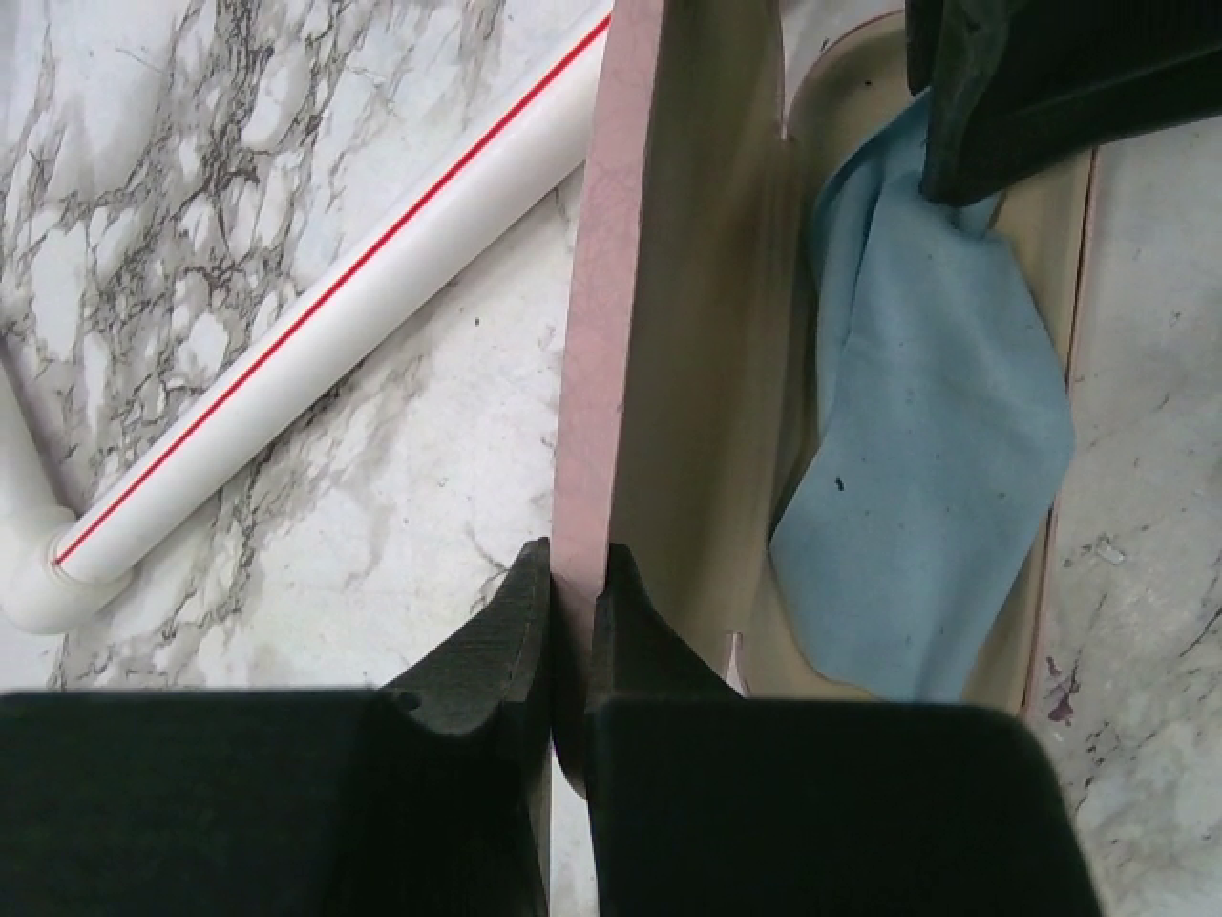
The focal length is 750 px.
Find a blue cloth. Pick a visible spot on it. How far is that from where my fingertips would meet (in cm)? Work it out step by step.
Where the fingertips would meet: at (583, 563), depth ≈ 14.9 cm
Blue cloth: at (936, 478), depth ≈ 15.5 cm
Ahead = object depth − fingertip depth = 15.5 − 14.9 = 0.6 cm
Right of the fingertips ≈ 7.3 cm
Down from the fingertips ≈ -1.7 cm
Distance = √(ahead² + right² + down²) = √(0.6² + 7.3² + (-1.7)²) = 7.5 cm
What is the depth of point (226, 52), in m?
0.261
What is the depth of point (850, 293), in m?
0.159
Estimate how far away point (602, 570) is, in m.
0.116
